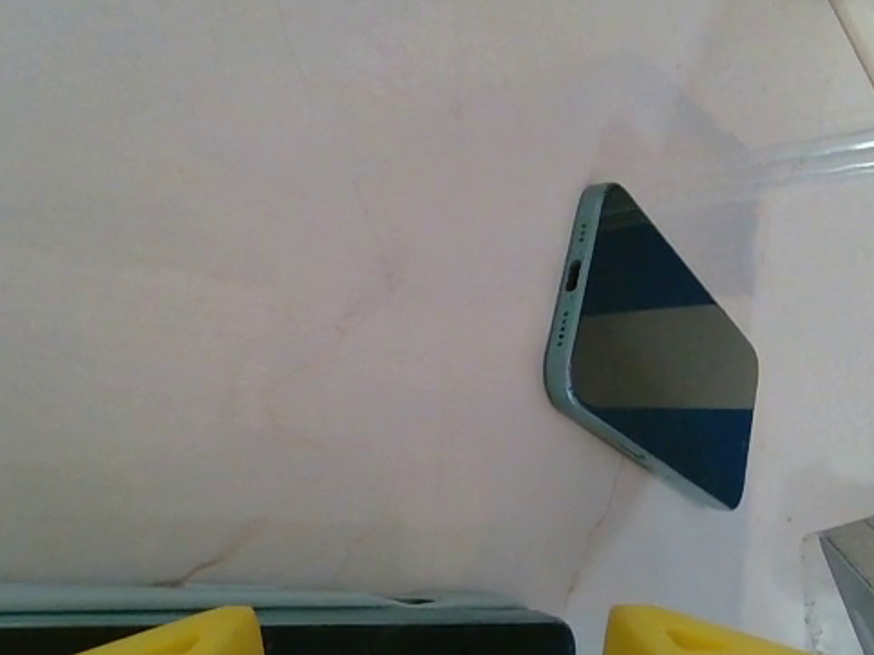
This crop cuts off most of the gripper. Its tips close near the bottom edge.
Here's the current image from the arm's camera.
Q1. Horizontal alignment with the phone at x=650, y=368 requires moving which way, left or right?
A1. right

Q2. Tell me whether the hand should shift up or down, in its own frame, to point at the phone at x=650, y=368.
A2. down

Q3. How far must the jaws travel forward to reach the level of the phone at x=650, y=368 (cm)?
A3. 13.8

